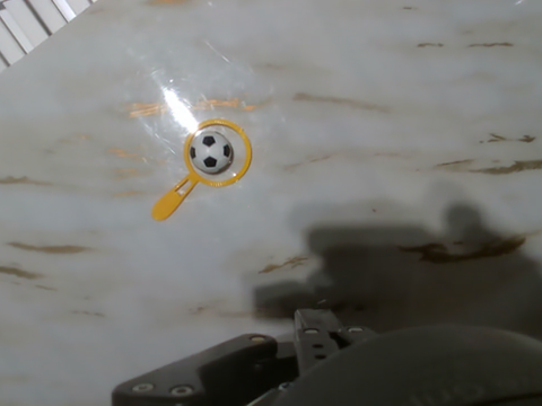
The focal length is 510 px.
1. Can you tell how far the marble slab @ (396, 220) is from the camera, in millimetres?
458 millimetres.
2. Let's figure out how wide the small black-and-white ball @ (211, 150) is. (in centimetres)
3.5 centimetres.
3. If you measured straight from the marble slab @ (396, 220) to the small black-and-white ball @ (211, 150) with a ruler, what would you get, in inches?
7.0 inches.
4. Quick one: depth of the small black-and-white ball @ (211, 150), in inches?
16.6 inches.
